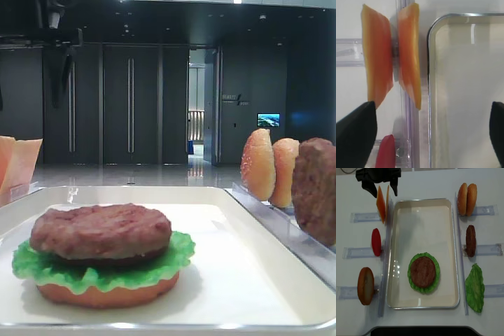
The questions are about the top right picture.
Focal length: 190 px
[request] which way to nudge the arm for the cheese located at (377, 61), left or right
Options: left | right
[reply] left
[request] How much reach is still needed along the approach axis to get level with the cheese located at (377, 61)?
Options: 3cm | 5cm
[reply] 5cm
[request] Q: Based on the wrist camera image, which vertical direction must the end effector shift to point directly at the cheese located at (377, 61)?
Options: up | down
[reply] up
